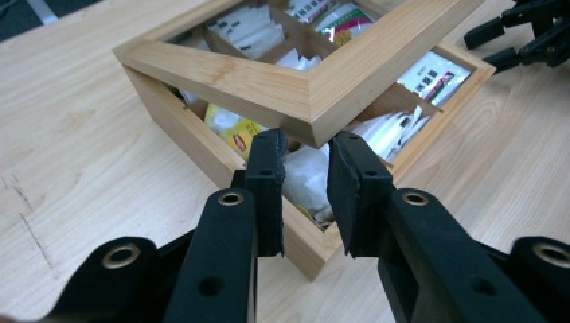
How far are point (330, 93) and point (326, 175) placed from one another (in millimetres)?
87

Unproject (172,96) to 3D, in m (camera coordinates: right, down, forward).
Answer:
(-0.087, -0.051, 0.226)

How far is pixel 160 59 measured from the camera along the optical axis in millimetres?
203

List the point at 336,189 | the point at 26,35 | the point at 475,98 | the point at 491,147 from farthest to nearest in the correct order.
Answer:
the point at 26,35 → the point at 475,98 → the point at 491,147 → the point at 336,189

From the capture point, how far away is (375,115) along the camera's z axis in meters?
0.265

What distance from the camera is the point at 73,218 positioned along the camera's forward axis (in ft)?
0.819

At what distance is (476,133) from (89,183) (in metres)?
0.390

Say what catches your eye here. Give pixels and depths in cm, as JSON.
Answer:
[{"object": "yellow sachet", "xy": [231, 135], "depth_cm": 22.0}]

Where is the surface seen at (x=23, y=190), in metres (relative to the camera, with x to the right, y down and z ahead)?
(-0.237, 0.026, 0.262)

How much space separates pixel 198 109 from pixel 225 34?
89 millimetres

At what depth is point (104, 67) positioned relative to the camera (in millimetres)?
344

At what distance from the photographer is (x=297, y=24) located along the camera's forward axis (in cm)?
27.9

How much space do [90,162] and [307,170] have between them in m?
0.216

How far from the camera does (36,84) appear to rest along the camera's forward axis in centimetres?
32.8

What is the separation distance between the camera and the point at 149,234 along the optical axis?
245 mm

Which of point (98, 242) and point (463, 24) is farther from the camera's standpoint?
point (463, 24)

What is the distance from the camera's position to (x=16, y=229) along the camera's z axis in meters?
0.244

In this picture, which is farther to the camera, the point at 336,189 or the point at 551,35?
the point at 551,35
